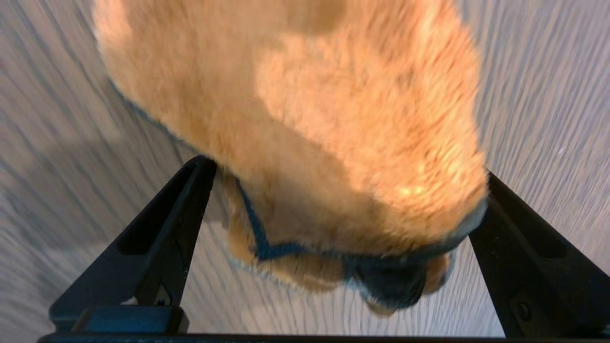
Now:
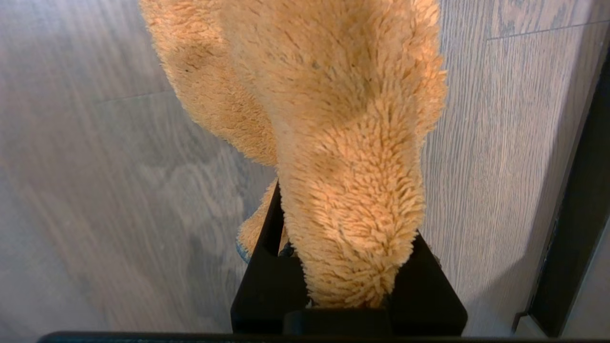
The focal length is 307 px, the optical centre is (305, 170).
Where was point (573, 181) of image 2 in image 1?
out of view
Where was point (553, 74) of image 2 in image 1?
out of view
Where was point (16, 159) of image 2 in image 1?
out of view
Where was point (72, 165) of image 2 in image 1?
out of view
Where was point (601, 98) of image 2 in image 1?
out of view
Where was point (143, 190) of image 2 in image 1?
out of view
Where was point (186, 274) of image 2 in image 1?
out of view
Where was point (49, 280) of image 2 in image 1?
out of view
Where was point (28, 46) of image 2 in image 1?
out of view
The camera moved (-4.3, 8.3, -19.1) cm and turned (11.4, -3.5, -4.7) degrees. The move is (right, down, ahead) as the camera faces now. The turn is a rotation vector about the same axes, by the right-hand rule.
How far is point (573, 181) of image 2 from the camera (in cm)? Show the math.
Match in image 1: out of view, so can't triangulate
Depth by eye ≈ 36.8 cm
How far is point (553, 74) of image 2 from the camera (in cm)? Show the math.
Match in image 1: out of view, so can't triangulate
Depth by eye ≈ 31.6 cm
